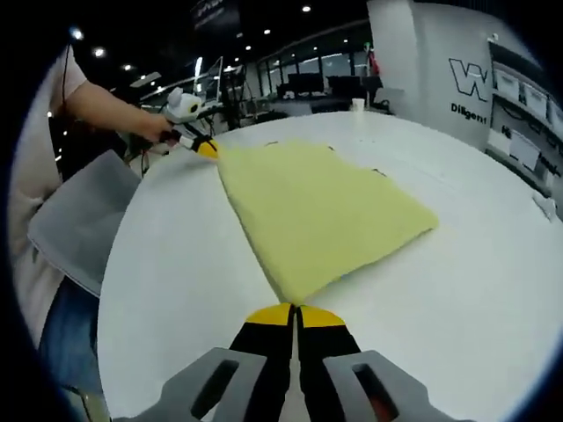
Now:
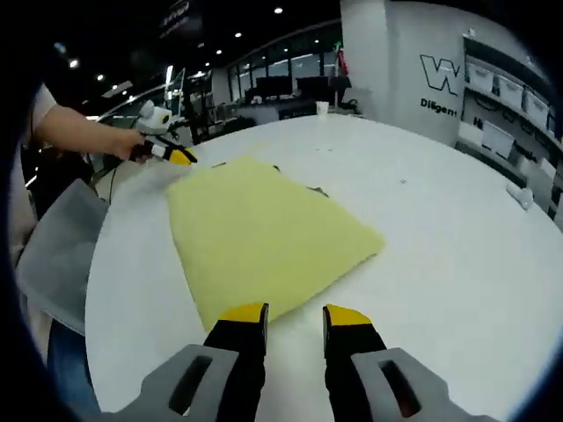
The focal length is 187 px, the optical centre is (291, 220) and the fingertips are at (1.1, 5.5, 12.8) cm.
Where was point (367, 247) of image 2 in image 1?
[423, 222]
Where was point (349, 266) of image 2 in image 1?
[408, 238]
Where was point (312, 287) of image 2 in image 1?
[369, 256]
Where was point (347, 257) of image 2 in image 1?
[406, 229]
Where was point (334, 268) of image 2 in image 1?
[394, 238]
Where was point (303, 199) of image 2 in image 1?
[361, 178]
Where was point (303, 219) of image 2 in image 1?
[365, 193]
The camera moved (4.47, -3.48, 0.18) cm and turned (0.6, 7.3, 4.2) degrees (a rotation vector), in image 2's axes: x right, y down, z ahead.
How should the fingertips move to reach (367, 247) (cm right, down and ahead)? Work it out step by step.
Match in image 1: (423, 222)
Lens distortion: too large to triangulate
Depth by eye ≈ 18.8 cm
Right of the camera ≈ 8.1 cm
Down from the camera ≈ 2.9 cm
Offset = (right, down, depth) − fingertips = (8.1, 2.9, 18.8) − (1.1, 5.5, 12.8) = (7.0, -2.6, 6.0) cm
Between the fingers? no
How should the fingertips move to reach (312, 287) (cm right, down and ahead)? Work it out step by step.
Match in image 1: (369, 256)
Lens distortion: too large to triangulate
Depth by eye ≈ 15.8 cm
Right of the camera ≈ 1.9 cm
Down from the camera ≈ 6.0 cm
Offset = (right, down, depth) − fingertips = (1.9, 6.0, 15.8) − (1.1, 5.5, 12.8) = (0.8, 0.5, 3.0) cm
Between the fingers? no
